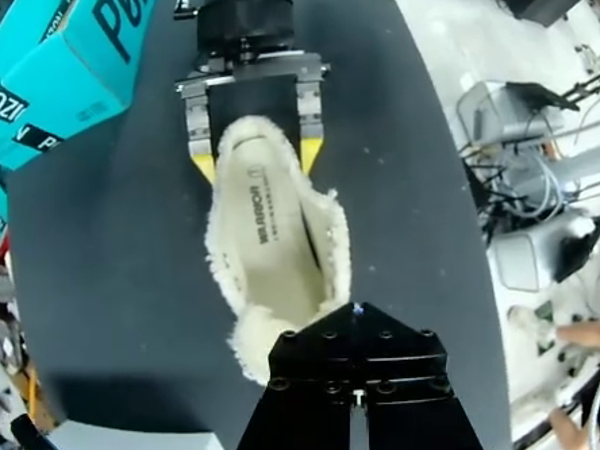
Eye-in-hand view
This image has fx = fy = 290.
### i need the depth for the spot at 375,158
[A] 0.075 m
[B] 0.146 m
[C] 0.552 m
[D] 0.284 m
D

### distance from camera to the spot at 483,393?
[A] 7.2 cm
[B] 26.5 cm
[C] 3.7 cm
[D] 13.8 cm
B

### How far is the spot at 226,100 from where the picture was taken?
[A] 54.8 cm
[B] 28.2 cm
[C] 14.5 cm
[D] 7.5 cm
B

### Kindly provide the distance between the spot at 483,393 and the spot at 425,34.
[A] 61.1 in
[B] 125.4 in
A

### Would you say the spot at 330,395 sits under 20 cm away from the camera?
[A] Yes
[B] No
A

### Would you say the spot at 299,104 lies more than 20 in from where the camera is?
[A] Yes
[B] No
B

